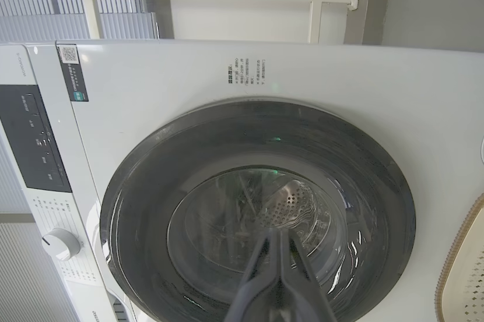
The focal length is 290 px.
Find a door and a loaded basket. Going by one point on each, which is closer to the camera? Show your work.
Door: pixel (143, 212), depth: about 39.9 cm
Loaded basket: pixel (458, 259), depth: about 45.8 cm
Compare the depths: 39.9 < 45.8
Closer: door
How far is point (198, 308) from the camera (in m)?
0.510
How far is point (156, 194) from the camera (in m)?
0.391
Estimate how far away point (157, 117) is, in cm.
35.4
